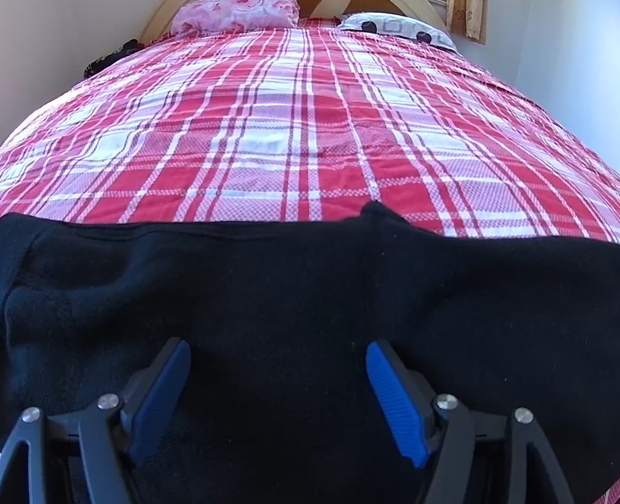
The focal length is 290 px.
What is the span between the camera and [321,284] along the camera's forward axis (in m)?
0.126

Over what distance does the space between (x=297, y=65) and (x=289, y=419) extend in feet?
1.725

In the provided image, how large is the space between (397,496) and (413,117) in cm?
33.5

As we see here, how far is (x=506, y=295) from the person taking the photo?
0.381ft

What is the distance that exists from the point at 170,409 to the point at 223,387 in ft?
0.079

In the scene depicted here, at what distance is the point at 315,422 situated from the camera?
0.304 feet

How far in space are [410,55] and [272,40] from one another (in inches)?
16.51

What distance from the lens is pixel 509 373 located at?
96 mm

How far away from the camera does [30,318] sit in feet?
0.293

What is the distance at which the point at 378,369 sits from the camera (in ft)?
0.315

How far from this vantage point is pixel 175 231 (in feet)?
0.455

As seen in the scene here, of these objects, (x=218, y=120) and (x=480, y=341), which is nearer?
(x=480, y=341)

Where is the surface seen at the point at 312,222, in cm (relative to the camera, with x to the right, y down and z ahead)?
(0.1, -1.5, 14.7)

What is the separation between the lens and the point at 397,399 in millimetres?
79

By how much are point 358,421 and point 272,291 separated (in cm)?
6.4

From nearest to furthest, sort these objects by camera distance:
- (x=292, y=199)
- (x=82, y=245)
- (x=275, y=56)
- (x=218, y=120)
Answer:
(x=82, y=245) < (x=292, y=199) < (x=218, y=120) < (x=275, y=56)

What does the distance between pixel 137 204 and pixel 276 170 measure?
0.345 feet

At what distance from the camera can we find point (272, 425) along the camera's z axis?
0.298 ft

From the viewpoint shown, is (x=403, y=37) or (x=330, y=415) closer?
(x=330, y=415)

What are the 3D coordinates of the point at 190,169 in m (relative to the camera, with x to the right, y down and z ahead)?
(-0.093, -0.066, 0.211)

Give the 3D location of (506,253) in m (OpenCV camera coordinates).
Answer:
(0.100, -0.001, 0.123)

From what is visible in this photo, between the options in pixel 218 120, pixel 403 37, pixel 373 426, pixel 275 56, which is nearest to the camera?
pixel 373 426

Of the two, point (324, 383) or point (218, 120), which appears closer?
point (324, 383)
